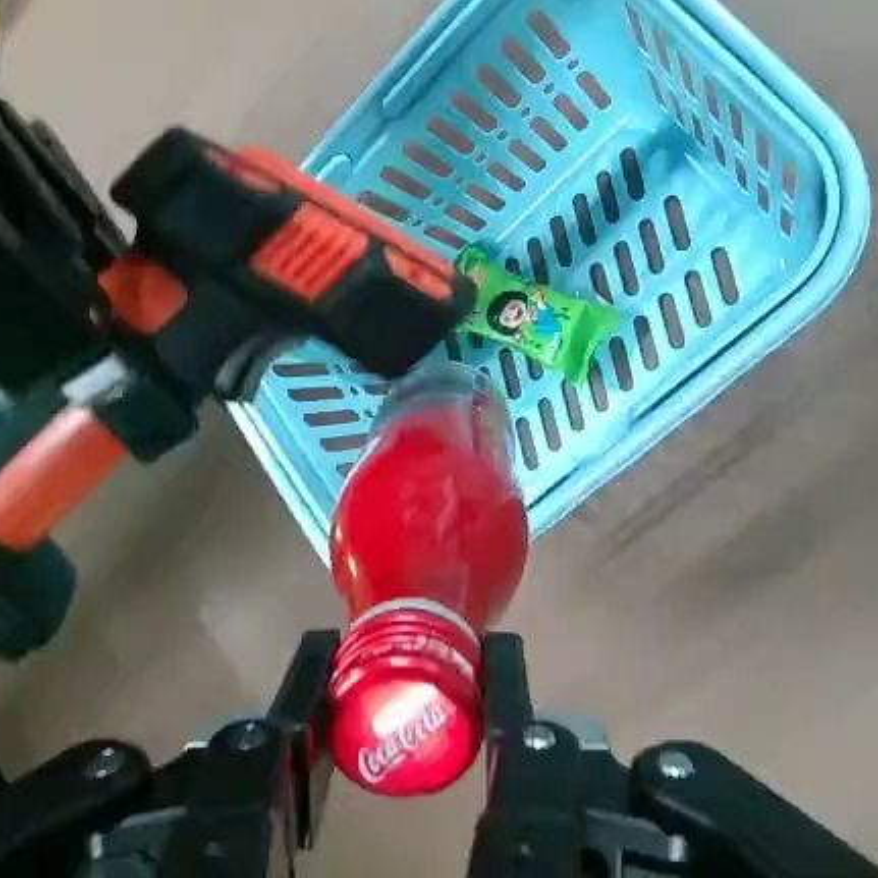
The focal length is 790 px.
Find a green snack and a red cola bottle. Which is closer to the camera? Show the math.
Green snack: pixel (559, 328), depth ≈ 51.2 cm
Red cola bottle: pixel (430, 522), depth ≈ 17.3 cm
Compare the depths: 17.3 < 51.2
Closer: red cola bottle
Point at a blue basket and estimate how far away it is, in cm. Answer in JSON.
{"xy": [581, 119], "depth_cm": 51.1}
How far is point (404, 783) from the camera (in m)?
0.127
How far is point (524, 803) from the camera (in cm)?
9.1
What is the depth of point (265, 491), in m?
0.667
